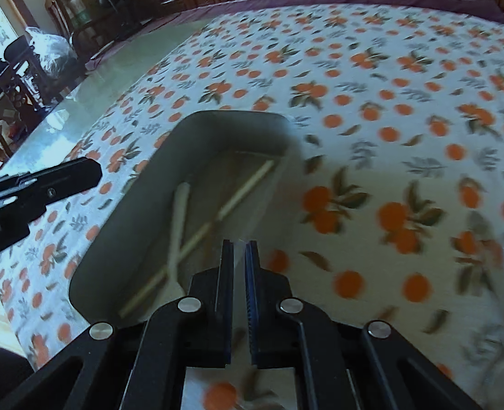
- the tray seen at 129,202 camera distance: 22.4 cm
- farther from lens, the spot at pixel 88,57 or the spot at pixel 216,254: the spot at pixel 88,57
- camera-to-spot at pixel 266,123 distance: 23.4 cm
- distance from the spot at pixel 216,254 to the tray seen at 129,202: 8.6 cm
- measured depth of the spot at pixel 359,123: 26.5 cm
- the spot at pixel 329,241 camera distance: 20.6 cm
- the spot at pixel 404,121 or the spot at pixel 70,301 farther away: the spot at pixel 404,121
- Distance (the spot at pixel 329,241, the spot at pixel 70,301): 19.9 cm
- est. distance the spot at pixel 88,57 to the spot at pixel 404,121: 180.4 cm
